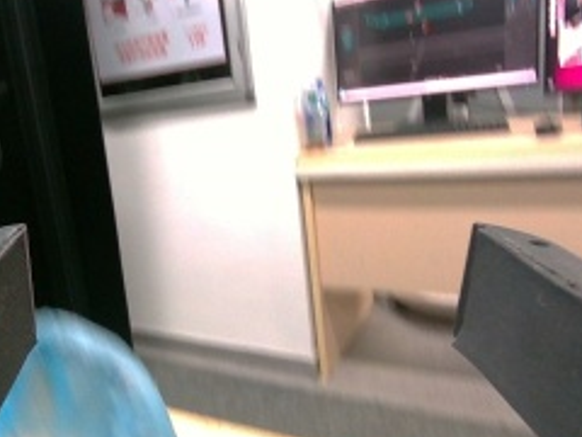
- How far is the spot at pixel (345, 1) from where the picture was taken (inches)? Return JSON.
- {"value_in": 68.1}
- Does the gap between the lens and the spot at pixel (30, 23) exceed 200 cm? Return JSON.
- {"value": false}
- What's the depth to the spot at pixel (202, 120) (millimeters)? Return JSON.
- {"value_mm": 1613}
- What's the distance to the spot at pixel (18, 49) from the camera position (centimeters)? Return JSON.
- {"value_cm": 137.2}
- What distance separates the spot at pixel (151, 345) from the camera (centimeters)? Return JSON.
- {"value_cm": 197.7}
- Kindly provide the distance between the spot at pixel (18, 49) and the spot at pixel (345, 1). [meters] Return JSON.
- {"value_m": 1.021}
